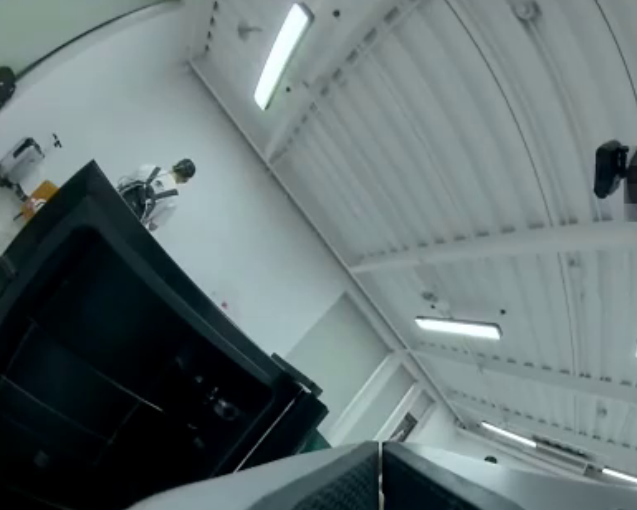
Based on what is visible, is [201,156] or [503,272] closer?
[503,272]

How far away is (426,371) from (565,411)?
245.0 centimetres

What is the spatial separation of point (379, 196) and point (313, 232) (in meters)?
1.25

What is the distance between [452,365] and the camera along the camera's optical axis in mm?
3280

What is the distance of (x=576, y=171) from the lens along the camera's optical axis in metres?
1.01

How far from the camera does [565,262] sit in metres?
1.29

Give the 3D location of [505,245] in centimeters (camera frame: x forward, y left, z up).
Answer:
(150.2, -130.6, 13.0)

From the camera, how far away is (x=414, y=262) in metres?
2.39

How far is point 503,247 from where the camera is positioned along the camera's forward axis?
1.51m

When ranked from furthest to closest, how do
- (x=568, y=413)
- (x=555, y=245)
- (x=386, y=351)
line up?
(x=386, y=351), (x=568, y=413), (x=555, y=245)

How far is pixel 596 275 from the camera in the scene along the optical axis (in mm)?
1118

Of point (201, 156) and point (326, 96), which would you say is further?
point (201, 156)

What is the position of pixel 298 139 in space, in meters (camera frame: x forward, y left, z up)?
(2.844, 0.245, 1.276)

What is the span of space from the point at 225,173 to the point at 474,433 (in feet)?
18.81

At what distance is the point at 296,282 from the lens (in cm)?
332.3

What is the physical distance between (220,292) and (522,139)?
3.07 metres

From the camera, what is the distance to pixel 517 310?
6.171 ft

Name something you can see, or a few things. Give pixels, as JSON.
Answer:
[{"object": "shelf", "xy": [80, 378]}]
